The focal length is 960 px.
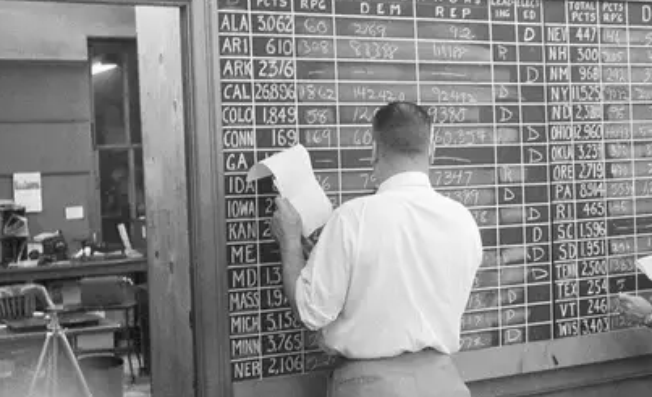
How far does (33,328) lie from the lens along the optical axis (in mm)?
6629

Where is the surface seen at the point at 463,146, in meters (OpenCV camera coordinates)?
(0.53, -0.20, 3.67)

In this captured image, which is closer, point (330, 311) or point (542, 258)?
point (330, 311)

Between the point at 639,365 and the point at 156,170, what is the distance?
7.21 feet

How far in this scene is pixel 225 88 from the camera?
10.7ft

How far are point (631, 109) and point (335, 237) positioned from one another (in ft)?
5.71

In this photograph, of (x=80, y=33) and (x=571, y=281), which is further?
(x=80, y=33)

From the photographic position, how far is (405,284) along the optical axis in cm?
295

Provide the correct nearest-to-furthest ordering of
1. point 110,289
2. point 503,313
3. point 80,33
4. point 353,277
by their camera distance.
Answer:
point 353,277 < point 503,313 < point 110,289 < point 80,33

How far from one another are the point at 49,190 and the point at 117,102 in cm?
140

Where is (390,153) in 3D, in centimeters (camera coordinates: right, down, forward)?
(20, -14, 301)

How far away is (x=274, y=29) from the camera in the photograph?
10.9 ft

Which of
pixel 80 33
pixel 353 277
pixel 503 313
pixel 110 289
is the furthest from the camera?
pixel 80 33

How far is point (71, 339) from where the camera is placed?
8.14 m

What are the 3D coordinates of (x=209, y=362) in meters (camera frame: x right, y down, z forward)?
(-0.39, 0.54, 3.28)

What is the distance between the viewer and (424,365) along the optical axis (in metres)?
3.00

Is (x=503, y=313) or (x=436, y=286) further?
(x=503, y=313)

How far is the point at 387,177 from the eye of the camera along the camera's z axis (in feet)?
10.00

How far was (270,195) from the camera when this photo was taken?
335cm

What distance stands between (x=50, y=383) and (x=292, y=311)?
4.19m

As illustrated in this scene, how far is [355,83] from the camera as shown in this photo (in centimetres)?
346

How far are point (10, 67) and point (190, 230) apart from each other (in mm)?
9548

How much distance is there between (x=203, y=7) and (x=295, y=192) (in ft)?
2.28
